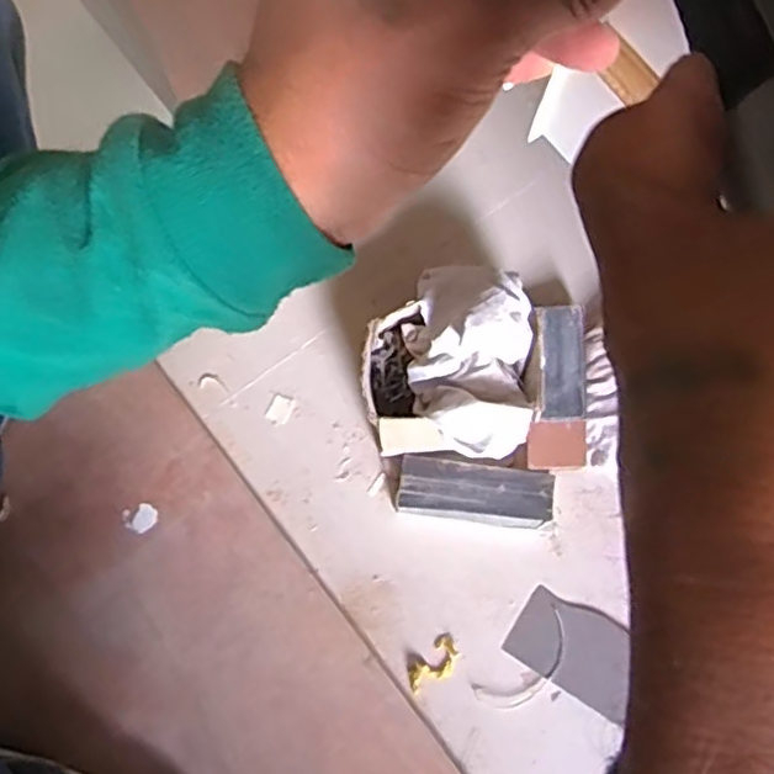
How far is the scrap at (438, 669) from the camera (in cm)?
64.1
